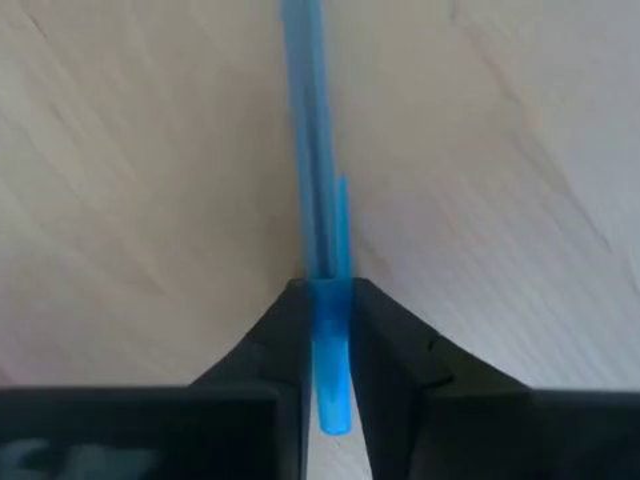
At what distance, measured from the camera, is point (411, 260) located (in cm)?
9.8

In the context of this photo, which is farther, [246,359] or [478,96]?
[478,96]

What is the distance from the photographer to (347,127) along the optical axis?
91mm

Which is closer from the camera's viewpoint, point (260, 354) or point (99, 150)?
point (260, 354)

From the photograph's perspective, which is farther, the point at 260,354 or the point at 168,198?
the point at 168,198

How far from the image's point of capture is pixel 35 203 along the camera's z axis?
0.094 metres

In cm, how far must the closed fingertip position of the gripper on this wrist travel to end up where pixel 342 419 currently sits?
2.7

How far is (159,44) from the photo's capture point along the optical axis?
3.54 inches

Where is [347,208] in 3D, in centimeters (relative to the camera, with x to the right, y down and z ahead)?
(0.6, -0.7, 9.5)

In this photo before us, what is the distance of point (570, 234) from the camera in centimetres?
10.0

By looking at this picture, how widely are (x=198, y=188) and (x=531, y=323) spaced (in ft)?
0.271

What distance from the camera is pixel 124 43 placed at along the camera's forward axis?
0.292 ft

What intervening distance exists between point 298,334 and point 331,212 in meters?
0.029

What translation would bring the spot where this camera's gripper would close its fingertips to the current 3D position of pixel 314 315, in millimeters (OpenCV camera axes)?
(-4, -1, -9)

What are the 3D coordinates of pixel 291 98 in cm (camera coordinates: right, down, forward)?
(-0.6, -3.0, 9.2)

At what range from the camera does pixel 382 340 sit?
0.078 meters

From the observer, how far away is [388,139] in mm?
92

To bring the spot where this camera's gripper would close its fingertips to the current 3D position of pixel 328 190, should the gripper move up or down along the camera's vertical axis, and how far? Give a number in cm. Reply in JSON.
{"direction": "up", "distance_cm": 2.9}

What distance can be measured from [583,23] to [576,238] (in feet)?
0.144

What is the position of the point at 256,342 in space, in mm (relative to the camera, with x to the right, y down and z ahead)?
(-11, 18, 74)

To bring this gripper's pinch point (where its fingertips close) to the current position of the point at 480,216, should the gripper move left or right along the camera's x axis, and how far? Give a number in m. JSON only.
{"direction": "right", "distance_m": 0.032}

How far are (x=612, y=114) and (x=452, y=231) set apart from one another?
40 millimetres

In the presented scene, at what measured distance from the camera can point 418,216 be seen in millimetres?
96

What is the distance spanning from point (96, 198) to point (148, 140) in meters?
0.018

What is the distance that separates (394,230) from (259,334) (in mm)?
38
